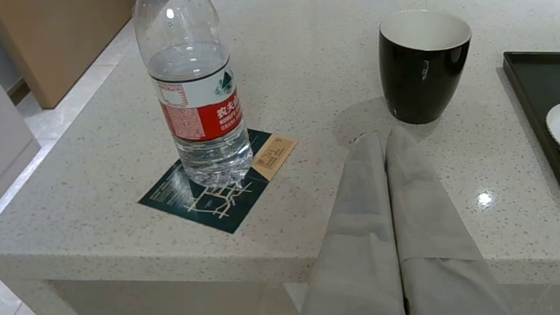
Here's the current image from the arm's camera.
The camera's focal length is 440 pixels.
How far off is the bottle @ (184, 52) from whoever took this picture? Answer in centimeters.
30.8 cm or so.

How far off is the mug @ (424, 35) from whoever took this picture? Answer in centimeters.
47.0 cm or so.

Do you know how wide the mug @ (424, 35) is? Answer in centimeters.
8.1 cm wide.

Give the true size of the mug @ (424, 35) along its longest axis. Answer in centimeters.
It measures roughly 12.1 cm.

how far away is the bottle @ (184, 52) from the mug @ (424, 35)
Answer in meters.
I'd say 0.265 m.

